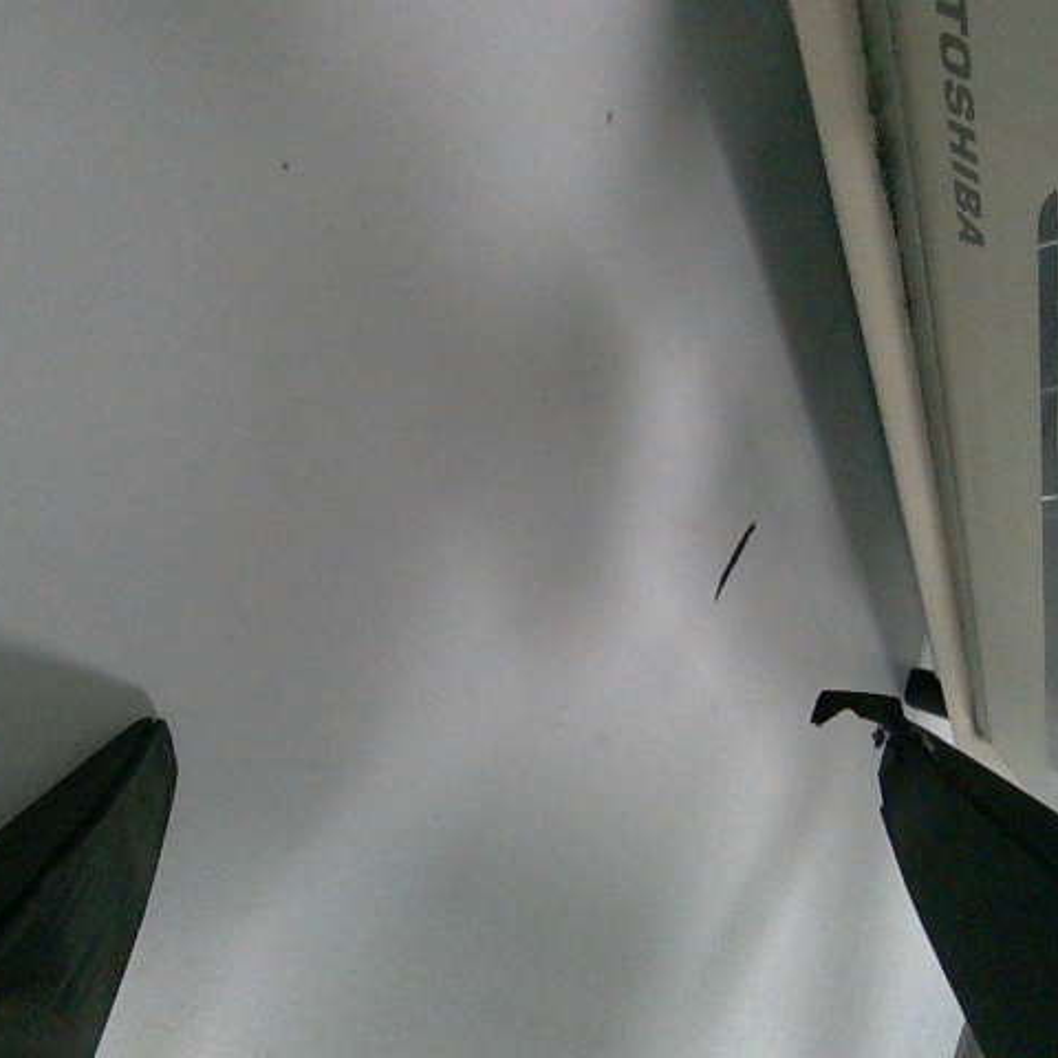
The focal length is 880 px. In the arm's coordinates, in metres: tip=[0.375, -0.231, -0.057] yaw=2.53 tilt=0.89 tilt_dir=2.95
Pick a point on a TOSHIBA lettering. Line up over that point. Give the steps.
TOSHIBA lettering: pixel (962, 131)
Where the gripper would land: (352, 673)
Error right in the image: about 0.071 m
Error up in the image: about 0.076 m
Image right, in the arm's axes = (cos(yaw), sin(yaw)) = (cos(2.53), sin(2.53)) = (-0.819, 0.574)
Image up, in the arm's axes = (-sin(yaw), cos(yaw)) = (-0.574, -0.819)
Move = error right * image right + error up * image up = 0.071 * (-0.819, 0.574) + 0.076 * (-0.574, -0.819) = (-0.102, -0.021) m
Goal = tip + move = (0.375, -0.231) + (-0.102, -0.021) = (0.273, -0.252) m
Length of the move = sqrt((-0.102)^2 + (-0.021)^2) = 0.104 m
Lined up before the move (within 0.02 m)? 0.104 >= 0.02, so no
